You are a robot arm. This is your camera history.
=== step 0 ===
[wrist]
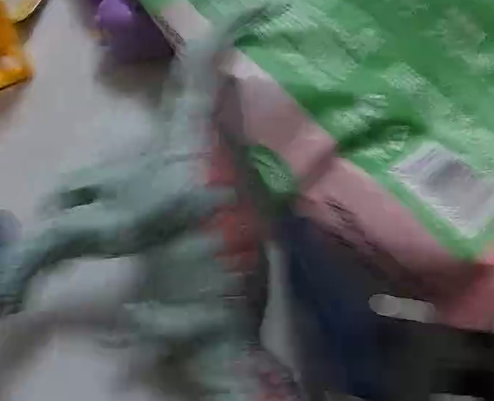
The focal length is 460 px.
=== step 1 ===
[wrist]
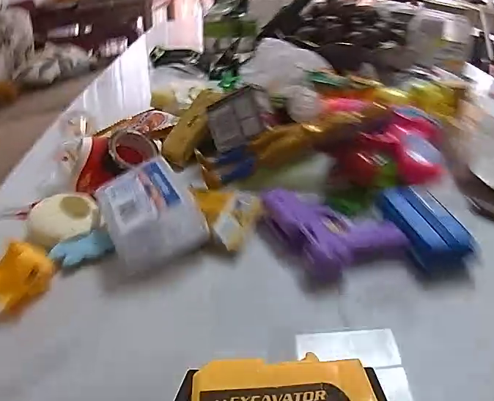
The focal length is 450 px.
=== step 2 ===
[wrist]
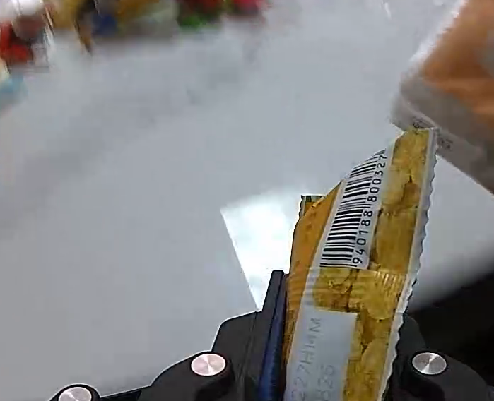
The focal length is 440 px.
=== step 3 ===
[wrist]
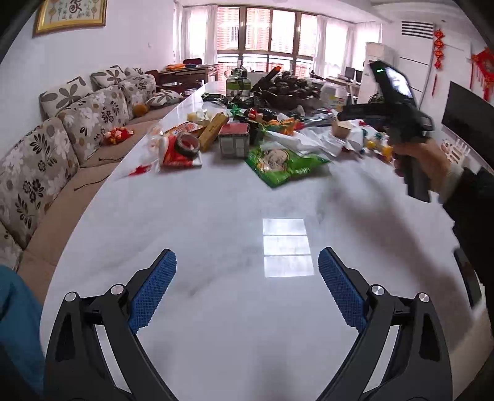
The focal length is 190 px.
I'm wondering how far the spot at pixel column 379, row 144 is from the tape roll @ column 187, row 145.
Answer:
approximately 45.9 centimeters
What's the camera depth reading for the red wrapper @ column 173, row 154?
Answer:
approximately 30.7 centimeters
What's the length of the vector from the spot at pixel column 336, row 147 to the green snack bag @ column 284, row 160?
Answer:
approximately 14.1 centimeters
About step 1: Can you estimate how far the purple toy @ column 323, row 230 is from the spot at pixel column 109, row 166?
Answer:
approximately 20.5 centimeters
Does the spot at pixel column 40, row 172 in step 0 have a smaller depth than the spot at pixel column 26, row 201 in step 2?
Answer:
yes
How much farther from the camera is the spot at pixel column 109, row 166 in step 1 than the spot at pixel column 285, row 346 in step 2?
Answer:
30.6 centimeters
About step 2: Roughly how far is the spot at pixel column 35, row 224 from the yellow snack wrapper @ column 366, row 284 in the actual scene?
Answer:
approximately 22.1 centimeters
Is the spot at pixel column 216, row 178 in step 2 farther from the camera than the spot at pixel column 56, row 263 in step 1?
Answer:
no
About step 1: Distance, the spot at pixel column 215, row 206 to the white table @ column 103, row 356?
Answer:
approximately 14.4 centimeters
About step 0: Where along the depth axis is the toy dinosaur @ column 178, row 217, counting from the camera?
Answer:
approximately 10.5 centimeters
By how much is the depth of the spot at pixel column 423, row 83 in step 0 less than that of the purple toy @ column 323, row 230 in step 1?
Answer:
17.7 centimeters
